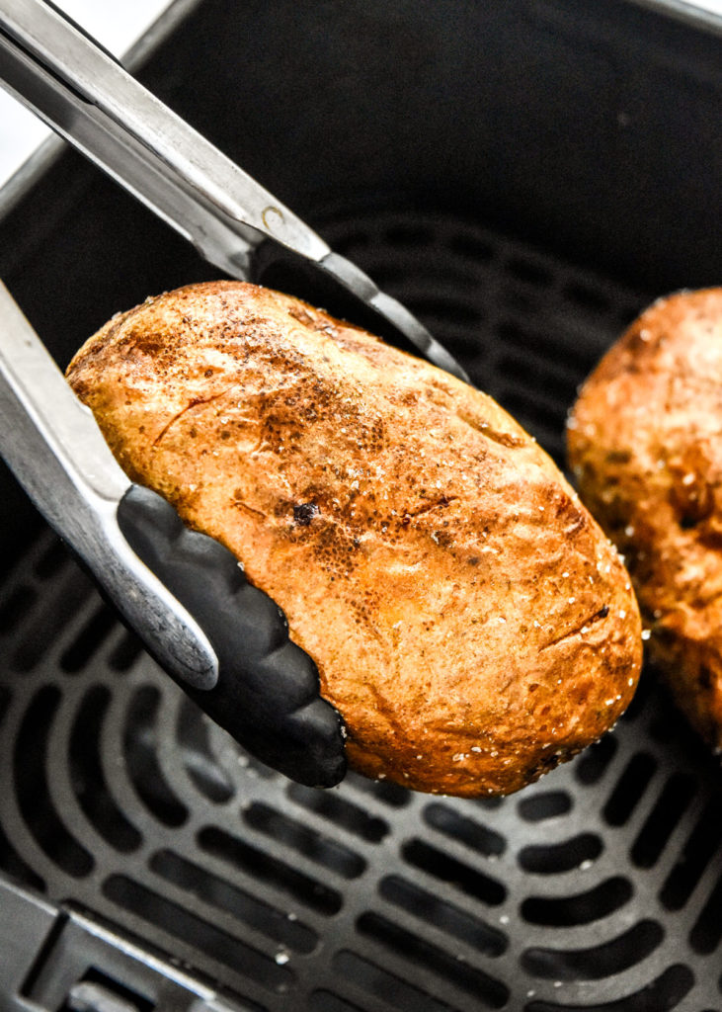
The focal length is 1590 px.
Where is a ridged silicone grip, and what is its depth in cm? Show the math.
Position in the image: (241, 646)
Edges: (133, 485), (332, 785)
Apparent size = √((332 - 133)² + (785 - 485)²) = 360 px
True size ≈ 6.5 cm
Distance = focal length · true size / apparent size = 1590 · 6.5 / 360 = 28.7 cm
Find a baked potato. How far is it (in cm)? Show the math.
Position in the image: (379, 529)
Edges: (140, 305), (598, 734)
Apparent size = √((598 - 140)² + (734 - 305)²) = 628 px
True size ≈ 11.9 cm
Distance = focal length · true size / apparent size = 1590 · 11.9 / 628 = 30.1 cm
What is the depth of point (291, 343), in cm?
30.8
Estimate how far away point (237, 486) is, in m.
0.296
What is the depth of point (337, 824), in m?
0.382
